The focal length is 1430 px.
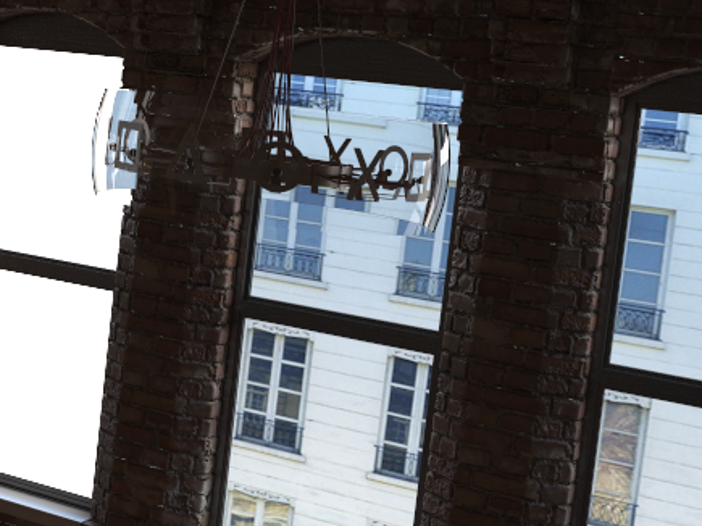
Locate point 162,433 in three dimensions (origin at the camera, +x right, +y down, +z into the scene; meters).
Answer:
(-0.77, 0.70, 5.86)

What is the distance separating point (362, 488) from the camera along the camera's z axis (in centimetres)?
571

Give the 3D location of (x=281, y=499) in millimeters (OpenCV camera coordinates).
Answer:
(-285, 955, 5854)

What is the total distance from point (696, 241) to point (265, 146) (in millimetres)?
2707

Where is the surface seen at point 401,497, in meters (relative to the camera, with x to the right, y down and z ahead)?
(0.19, 0.90, 5.64)

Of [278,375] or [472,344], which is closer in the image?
[472,344]

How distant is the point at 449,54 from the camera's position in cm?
523

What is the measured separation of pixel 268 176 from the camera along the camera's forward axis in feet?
9.33

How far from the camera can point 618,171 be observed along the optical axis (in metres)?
5.22

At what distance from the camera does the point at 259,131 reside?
112 inches

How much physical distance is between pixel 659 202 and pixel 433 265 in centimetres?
87

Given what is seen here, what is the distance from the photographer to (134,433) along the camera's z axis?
19.4 ft

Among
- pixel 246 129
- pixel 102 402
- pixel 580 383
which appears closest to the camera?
pixel 246 129

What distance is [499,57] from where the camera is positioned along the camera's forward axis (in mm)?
5026

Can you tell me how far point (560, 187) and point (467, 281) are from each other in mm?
493

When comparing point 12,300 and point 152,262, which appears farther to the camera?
point 12,300

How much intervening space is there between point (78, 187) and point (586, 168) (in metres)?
2.28

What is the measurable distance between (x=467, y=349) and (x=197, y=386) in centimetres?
117

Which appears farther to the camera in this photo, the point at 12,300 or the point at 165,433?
the point at 12,300

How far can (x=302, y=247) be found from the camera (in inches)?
227

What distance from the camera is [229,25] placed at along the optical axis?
18.3ft

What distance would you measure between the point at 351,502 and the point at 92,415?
1.24 m

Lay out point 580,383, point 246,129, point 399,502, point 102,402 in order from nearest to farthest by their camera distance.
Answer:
point 246,129 → point 580,383 → point 399,502 → point 102,402
